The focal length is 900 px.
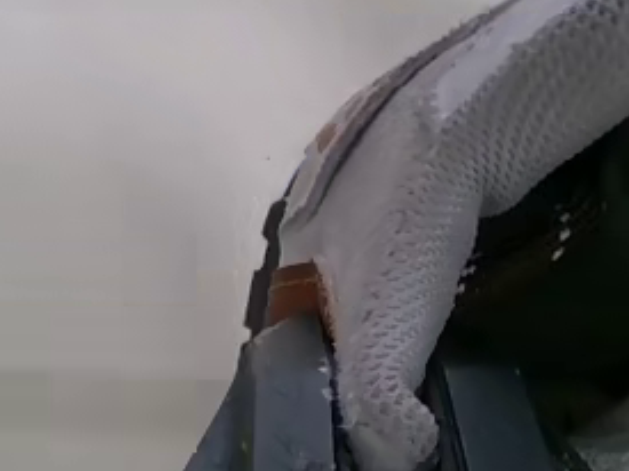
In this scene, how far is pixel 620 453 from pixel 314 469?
0.111ft

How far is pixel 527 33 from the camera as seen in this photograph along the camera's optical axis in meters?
0.07

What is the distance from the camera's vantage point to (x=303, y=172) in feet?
0.34

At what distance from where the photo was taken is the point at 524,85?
0.07 m

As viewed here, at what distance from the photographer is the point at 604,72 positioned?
75 mm

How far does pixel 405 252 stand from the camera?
74 mm

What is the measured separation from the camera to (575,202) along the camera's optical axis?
0.304 ft

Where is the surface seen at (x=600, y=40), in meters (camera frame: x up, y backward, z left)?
(0.016, -0.074, -0.023)

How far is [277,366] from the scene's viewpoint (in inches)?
2.87

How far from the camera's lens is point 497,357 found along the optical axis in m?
0.08

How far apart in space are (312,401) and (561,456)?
0.78 inches

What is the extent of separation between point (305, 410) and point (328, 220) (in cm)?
2.4

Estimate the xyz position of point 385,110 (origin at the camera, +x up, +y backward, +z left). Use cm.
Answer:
(1.1, -8.4, -0.6)

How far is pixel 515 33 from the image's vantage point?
7.5 cm

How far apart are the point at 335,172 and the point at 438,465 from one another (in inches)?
1.30

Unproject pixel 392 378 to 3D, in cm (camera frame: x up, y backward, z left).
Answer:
(-1.1, -7.1, -0.6)
